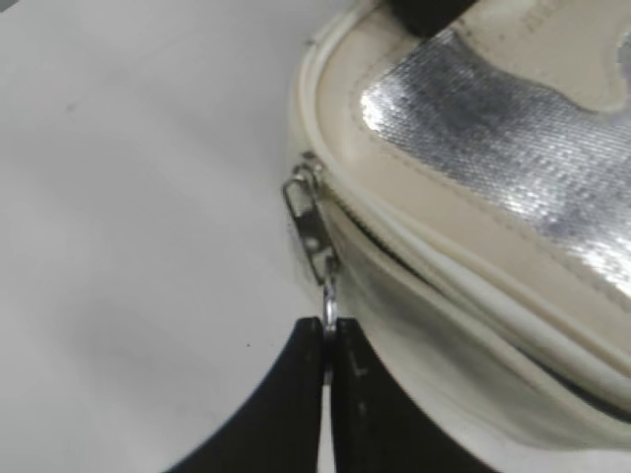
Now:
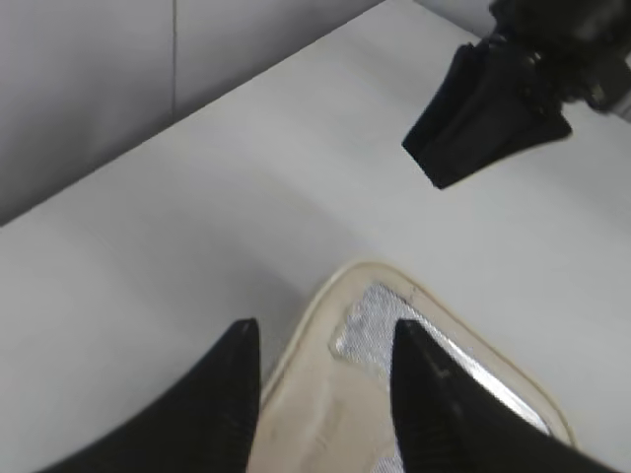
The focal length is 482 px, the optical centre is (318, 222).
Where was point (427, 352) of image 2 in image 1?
on the gripper
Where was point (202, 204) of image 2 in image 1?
out of view
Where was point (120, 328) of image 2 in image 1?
[272, 44]
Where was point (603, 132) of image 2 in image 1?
out of view
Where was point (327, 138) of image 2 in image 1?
out of view
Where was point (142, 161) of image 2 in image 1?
out of view
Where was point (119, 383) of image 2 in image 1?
[277, 102]
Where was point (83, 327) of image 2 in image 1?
[230, 41]
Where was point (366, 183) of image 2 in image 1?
out of view
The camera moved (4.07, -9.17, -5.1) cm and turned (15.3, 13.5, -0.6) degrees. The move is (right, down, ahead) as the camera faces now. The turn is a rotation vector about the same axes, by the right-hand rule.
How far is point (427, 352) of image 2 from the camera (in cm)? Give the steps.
Match in image 1: it moves with the camera, so can't triangulate
Depth ~ 9.8 cm
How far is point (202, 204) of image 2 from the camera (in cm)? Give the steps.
Match in image 1: out of view, so can't triangulate
Depth ~ 37.3 cm
